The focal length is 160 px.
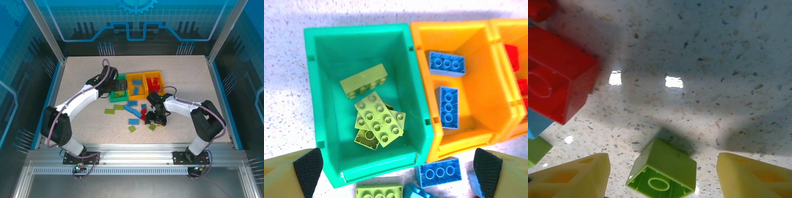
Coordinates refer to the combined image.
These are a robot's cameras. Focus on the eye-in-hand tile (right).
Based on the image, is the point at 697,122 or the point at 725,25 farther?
the point at 697,122

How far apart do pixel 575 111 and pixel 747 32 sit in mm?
87

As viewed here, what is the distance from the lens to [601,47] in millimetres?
78

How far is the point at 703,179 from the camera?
0.396 ft

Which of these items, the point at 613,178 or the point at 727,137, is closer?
the point at 727,137

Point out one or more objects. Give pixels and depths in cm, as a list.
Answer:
- glossy red brick (556, 78): 7.1 cm
- lime square brick (666, 165): 9.0 cm

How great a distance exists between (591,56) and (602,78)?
1.2 cm

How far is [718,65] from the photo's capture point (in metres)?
0.071

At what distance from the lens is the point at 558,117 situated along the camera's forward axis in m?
0.079

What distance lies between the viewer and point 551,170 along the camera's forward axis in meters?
0.069

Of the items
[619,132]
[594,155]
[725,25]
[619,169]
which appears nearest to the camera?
[725,25]

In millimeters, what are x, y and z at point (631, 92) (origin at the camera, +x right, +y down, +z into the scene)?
(-16, -5, 89)

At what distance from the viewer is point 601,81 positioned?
0.293 ft

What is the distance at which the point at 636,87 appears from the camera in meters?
0.087

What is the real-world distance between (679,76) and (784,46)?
0.043 metres

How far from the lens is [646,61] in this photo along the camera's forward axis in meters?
0.077

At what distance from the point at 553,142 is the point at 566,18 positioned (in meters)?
0.109

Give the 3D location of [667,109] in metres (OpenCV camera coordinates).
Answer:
(0.004, 0.005, 0.090)
